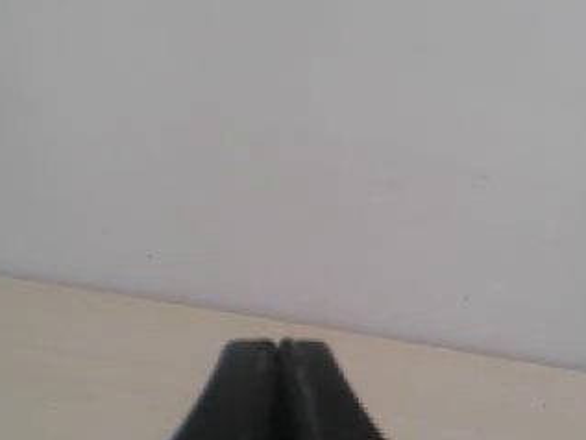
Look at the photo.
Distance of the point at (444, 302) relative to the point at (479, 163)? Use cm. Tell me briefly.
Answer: Just about 11.9 centimeters.
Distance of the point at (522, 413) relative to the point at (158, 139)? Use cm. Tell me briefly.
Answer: Just about 32.9 centimeters.
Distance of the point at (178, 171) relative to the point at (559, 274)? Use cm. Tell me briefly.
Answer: Just about 30.7 centimeters.
